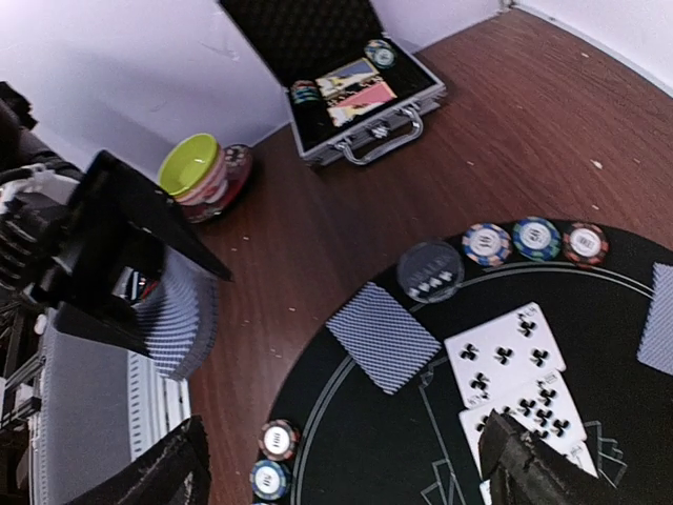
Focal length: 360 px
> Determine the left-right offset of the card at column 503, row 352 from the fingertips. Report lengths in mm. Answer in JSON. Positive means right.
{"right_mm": 127}
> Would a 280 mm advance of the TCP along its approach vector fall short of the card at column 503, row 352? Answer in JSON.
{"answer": false}
